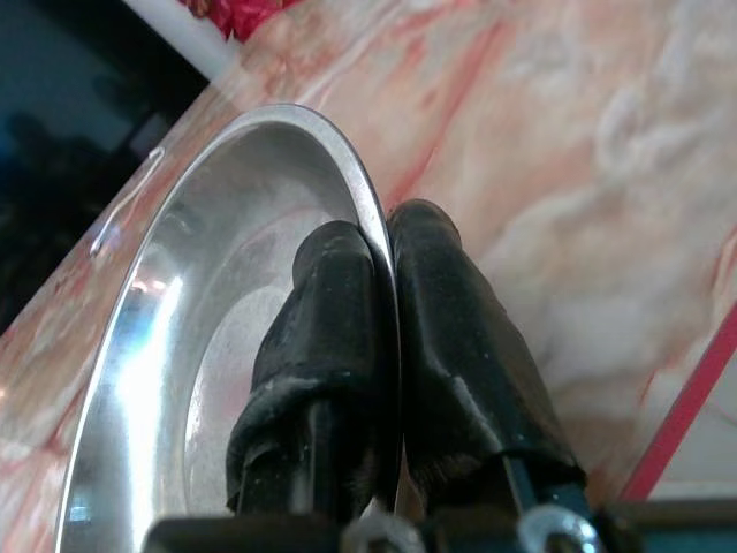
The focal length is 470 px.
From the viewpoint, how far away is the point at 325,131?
0.110 m

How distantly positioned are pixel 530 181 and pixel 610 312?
68mm

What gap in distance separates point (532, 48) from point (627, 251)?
13.1 cm

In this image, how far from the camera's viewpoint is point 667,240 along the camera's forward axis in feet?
0.438

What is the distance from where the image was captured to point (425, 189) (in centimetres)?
22.0

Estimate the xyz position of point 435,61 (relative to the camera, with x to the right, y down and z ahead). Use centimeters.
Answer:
(4.1, -12.6, 27.9)

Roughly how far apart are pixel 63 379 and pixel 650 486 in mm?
506

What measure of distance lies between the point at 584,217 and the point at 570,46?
0.098m

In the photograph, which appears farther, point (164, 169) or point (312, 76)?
point (164, 169)

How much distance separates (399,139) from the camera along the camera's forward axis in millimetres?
260

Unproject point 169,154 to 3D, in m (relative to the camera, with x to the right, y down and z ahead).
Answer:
(-0.287, -0.169, 0.673)

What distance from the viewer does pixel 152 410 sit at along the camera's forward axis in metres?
0.203

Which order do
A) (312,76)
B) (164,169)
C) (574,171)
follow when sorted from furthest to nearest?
(164,169)
(312,76)
(574,171)

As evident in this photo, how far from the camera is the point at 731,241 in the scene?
122 mm

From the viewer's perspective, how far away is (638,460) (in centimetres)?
10.8

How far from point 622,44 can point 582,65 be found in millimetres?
16

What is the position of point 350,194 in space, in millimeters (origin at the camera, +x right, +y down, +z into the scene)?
(-4, -16, 94)

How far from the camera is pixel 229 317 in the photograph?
0.191m

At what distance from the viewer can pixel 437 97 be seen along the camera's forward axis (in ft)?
0.843

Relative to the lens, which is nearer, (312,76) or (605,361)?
(605,361)

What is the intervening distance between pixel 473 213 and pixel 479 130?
5.0 centimetres

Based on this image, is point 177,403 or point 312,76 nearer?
point 177,403

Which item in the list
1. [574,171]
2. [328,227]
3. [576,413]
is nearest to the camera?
[328,227]
